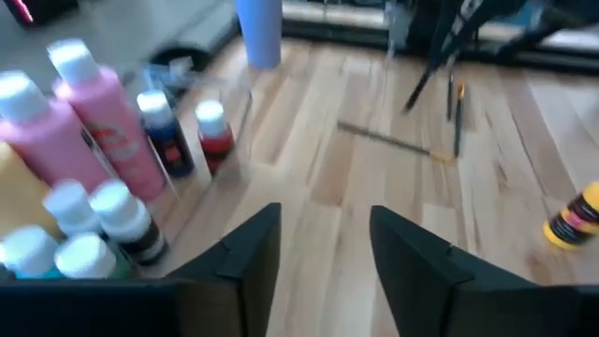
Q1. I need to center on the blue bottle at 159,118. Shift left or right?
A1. Left.

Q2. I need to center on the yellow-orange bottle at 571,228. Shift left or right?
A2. Right.

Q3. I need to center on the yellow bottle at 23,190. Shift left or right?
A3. Left.

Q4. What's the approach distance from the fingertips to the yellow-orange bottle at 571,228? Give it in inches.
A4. Approx. 6.1 inches.

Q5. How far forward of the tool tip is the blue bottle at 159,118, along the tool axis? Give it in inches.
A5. The blue bottle at 159,118 is 7.9 inches ahead.

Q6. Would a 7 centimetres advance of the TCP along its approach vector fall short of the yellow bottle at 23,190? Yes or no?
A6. yes

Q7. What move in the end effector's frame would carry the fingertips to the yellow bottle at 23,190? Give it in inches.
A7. Go 8.0 inches left, 1.1 inches down and 3.7 inches forward.

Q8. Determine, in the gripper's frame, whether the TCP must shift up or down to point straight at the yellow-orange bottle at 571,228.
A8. Move down.

